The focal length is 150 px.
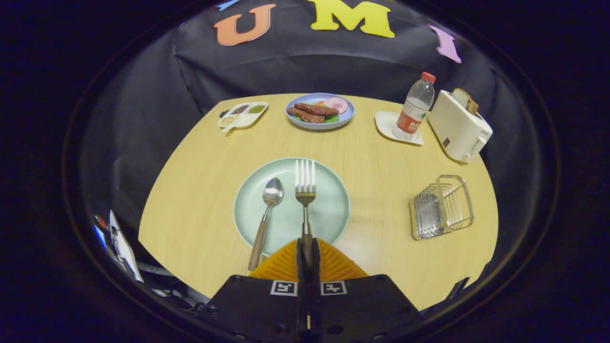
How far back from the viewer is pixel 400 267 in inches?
7.19

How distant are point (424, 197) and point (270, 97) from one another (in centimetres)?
65.1

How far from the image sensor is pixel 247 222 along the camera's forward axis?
25.2cm

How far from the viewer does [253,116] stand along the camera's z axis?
1.462ft

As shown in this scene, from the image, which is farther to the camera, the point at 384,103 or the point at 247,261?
the point at 384,103

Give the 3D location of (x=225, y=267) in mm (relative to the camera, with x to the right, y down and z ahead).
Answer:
(-158, 201, 202)

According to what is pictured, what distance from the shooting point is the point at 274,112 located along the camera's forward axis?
0.472 m

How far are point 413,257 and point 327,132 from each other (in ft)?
1.278

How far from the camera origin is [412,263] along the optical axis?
180mm

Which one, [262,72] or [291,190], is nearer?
[291,190]

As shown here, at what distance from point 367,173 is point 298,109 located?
0.970 ft

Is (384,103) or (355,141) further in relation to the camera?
(384,103)

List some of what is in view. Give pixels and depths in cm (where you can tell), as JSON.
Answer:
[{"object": "white toaster", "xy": [460, 127]}, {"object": "spoon", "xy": [268, 209], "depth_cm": 26.2}, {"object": "water bottle", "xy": [416, 107]}, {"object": "fork", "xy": [305, 186]}, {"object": "wire cutlery holder", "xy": [442, 207]}, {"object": "table", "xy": [381, 162], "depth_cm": 32.2}]

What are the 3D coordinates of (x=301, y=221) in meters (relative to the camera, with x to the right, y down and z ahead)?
(-0.013, 0.093, 0.253)

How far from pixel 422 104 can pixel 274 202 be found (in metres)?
0.395

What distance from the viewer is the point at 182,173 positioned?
353mm

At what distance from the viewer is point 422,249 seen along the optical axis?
0.193m

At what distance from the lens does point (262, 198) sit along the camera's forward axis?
284 millimetres
